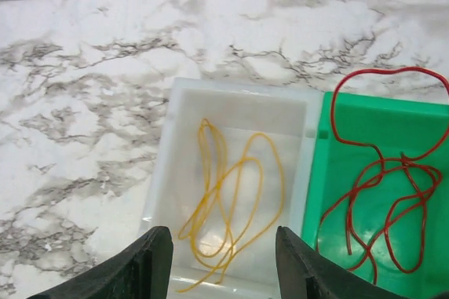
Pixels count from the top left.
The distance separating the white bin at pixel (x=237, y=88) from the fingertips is 6.2 inches.
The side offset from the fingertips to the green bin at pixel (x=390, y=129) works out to 5.0 inches to the right.
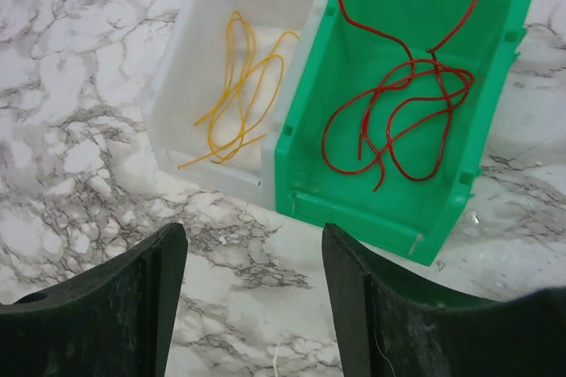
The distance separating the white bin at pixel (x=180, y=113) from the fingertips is 7.7 inches.
